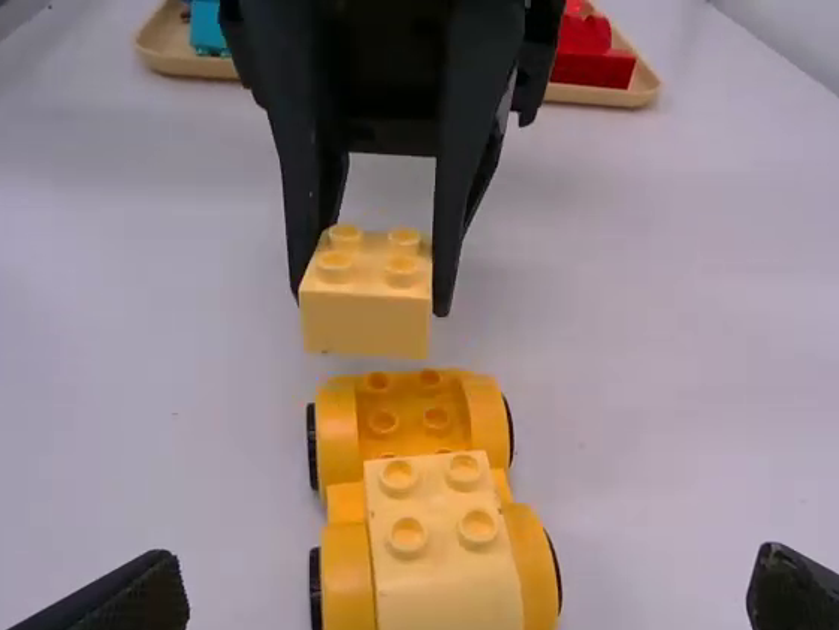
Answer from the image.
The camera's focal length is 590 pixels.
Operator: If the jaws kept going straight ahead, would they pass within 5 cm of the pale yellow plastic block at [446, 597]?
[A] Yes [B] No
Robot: [A] Yes
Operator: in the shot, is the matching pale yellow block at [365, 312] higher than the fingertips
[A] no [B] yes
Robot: [B] yes
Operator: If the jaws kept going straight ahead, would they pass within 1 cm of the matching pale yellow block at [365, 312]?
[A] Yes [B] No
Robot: [B] No
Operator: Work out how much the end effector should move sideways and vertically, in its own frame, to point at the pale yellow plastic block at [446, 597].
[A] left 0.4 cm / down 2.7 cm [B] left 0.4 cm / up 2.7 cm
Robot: [A] left 0.4 cm / down 2.7 cm
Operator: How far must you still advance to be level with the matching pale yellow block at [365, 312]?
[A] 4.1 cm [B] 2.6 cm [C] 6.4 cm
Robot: [C] 6.4 cm
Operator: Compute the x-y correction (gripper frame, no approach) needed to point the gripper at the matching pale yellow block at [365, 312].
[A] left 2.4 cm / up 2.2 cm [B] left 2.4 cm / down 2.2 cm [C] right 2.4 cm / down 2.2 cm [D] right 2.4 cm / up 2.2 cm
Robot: [A] left 2.4 cm / up 2.2 cm
